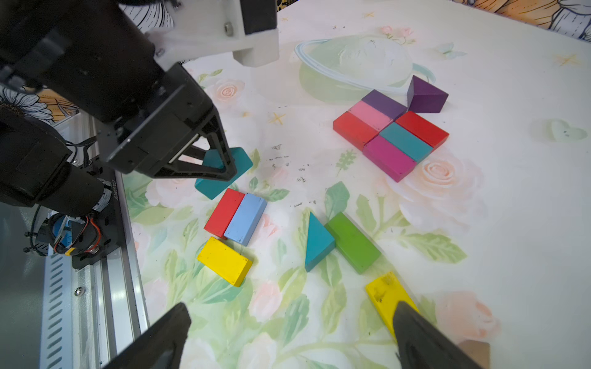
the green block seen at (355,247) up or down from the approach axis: down
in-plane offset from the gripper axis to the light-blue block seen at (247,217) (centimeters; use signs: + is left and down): (+5.5, +5.2)
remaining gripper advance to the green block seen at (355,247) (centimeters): 10.8
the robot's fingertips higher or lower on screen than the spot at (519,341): higher
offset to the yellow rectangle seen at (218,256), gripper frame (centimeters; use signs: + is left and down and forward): (+8.4, +8.2, +12.1)
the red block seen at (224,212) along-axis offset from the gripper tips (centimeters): 16.3
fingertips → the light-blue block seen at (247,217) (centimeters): 17.1
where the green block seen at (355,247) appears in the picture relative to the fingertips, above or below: above
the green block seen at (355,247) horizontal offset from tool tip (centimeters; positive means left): -6.8
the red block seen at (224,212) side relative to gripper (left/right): left
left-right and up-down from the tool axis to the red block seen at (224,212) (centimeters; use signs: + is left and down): (+8.5, +5.1)
